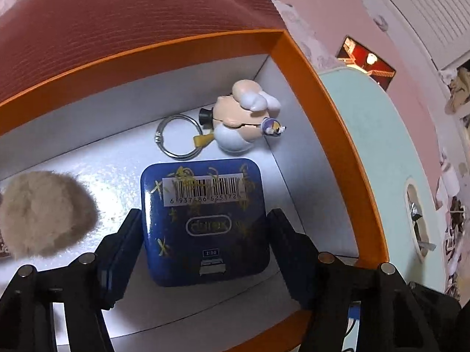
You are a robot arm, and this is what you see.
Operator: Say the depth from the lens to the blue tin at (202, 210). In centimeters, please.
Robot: about 10.7 centimeters
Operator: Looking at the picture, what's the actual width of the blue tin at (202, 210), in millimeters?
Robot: about 60 millimeters
